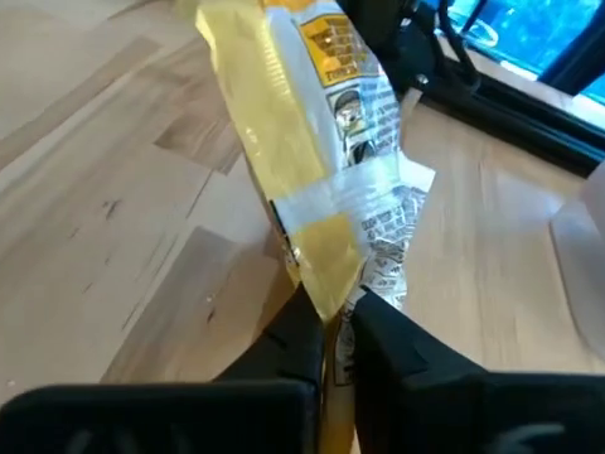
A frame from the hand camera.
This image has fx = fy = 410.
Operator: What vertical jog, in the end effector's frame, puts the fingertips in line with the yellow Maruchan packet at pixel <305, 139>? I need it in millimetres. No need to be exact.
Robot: Up 41 millimeters.
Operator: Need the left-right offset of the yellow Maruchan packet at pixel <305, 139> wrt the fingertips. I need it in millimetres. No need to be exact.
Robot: Left 8 millimeters.
